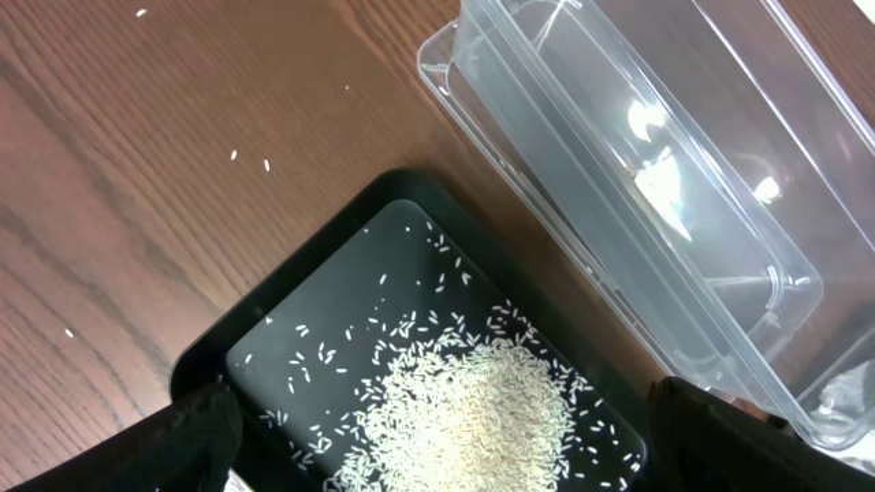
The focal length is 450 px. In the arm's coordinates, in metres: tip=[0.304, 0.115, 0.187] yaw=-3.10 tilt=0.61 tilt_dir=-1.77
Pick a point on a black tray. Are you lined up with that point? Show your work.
Black tray: at (405, 189)
Going straight down, the gripper lands at: (389, 339)
Gap right in the picture ~ 0.008 m
Gap up in the picture ~ 0.098 m
Picture right, in the arm's axes = (cos(yaw), sin(yaw)) = (cos(-3.10), sin(-3.10)) = (-0.999, -0.042)
Picture up, in the arm's axes = (-sin(yaw), cos(yaw)) = (0.042, -0.999)
Move = gap right * picture right + gap up * picture up = 0.008 * (-0.999, -0.042) + 0.098 * (0.042, -0.999) = (-0.004, -0.098) m
New position = tip + move = (0.304, 0.115) + (-0.004, -0.098) = (0.300, 0.017) m
Distance to move = sqrt((-0.004)**2 + (-0.098)**2) = 0.098 m
Lined up (within 0.02 m)? 0.098 >= 0.02, so no
